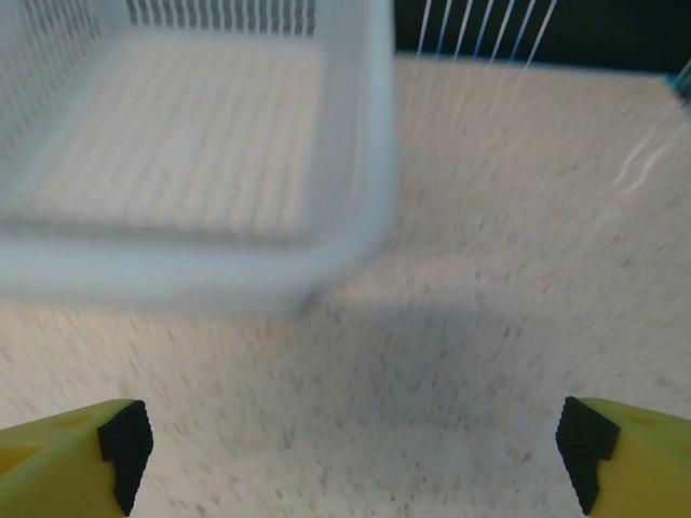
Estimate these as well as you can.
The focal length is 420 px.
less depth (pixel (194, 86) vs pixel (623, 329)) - Pixel (623, 329)
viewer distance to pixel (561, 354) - 23 cm
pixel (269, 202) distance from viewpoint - 27 cm
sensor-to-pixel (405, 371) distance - 22 cm
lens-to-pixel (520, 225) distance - 28 cm
